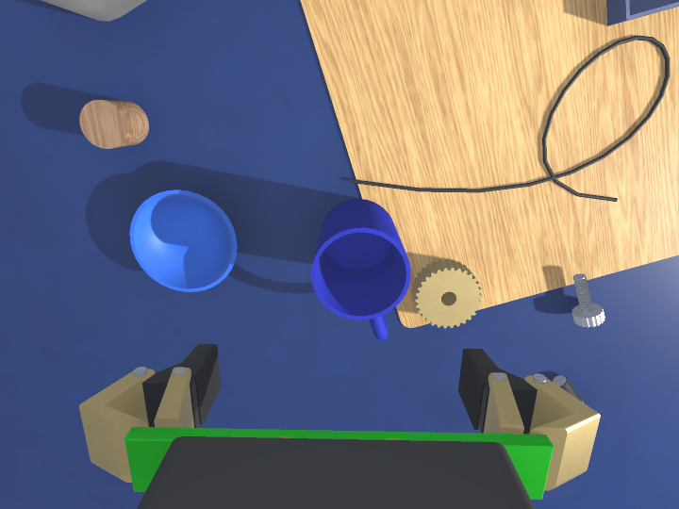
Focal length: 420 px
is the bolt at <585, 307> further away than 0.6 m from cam nope
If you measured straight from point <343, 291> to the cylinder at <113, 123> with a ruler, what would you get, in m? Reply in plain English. They're about 0.206 m apart.
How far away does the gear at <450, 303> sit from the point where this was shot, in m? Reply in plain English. It's about 0.359 m away.
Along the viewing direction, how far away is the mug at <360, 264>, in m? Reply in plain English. About 0.363 m from the camera.
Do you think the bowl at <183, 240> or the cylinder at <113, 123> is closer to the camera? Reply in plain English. Closer: the cylinder
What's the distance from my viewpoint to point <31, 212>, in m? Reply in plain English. Roughly 0.359 m.
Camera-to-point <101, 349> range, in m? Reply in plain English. Looks like 0.403 m.
